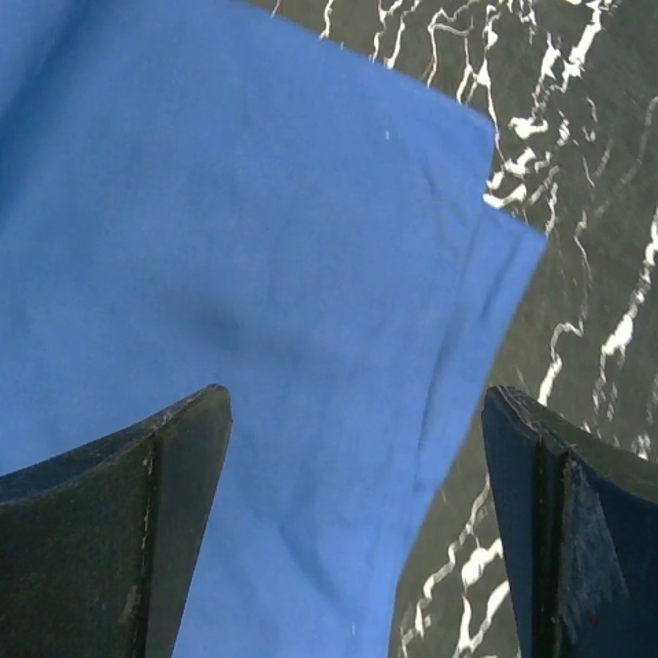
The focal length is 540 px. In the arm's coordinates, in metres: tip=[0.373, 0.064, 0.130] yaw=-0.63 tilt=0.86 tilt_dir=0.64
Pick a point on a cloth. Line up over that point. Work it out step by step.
Cloth: pixel (199, 198)
Spot straight below the gripper: (283, 353)
Offset right in the picture ≈ -0.037 m
Offset up in the picture ≈ 0.070 m
Picture right, in the arm's axes = (cos(yaw), sin(yaw)) = (cos(-0.63), sin(-0.63)) = (0.808, -0.589)
Picture up, in the arm's axes = (-sin(yaw), cos(yaw)) = (0.589, 0.808)
Move = offset right × picture right + offset up × picture up = -0.037 × (0.808, -0.589) + 0.070 × (0.589, 0.808) = (0.011, 0.078) m
Goal = tip + move = (0.373, 0.064) + (0.011, 0.078) = (0.384, 0.142) m
Length of the move = √(0.011² + 0.078²) = 0.079 m
Lined up already (within 0.02 m)? 0.079 ≥ 0.02, so no
